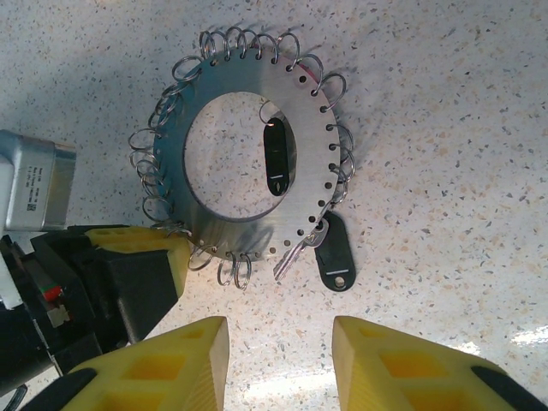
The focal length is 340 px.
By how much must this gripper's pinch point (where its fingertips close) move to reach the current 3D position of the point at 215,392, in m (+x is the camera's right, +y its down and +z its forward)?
(-0.015, 0.008, -0.015)

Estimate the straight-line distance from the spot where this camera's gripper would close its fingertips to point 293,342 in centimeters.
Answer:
13.7

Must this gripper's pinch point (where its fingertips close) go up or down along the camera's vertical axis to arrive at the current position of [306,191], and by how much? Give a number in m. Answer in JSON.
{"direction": "up", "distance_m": 0.045}

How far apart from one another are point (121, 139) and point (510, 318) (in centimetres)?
28.5

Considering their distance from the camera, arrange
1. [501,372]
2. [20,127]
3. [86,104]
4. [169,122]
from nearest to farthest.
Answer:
[501,372] < [169,122] < [86,104] < [20,127]

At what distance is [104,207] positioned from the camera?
0.274 metres

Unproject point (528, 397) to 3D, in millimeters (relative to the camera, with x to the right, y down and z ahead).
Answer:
(41, 31, 54)

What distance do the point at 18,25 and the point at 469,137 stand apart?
0.378m

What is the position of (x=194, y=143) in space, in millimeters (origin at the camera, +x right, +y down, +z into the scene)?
(-57, -47, 239)

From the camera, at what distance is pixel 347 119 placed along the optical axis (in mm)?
200

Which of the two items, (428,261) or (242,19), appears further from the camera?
(242,19)

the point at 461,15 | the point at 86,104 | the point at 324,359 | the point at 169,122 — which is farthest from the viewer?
the point at 86,104

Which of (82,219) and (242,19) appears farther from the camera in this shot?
(82,219)

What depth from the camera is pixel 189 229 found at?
0.793 ft

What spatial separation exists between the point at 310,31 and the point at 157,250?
163mm

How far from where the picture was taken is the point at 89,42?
270mm

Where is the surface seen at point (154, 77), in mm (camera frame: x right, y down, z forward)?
(-90, -98, 249)

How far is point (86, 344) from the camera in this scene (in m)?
0.155

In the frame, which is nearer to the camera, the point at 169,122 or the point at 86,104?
the point at 169,122

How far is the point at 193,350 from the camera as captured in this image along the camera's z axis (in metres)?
0.071

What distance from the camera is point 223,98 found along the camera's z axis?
8.99 inches

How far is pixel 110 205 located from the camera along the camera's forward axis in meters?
0.272

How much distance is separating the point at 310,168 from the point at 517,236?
116 millimetres

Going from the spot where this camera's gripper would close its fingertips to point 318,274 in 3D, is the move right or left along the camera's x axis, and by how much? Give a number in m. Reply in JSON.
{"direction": "right", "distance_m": 0.026}

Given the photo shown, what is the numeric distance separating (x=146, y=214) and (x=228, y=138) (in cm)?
8.9

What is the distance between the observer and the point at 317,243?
20.4 cm

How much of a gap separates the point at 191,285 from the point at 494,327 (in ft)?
0.630
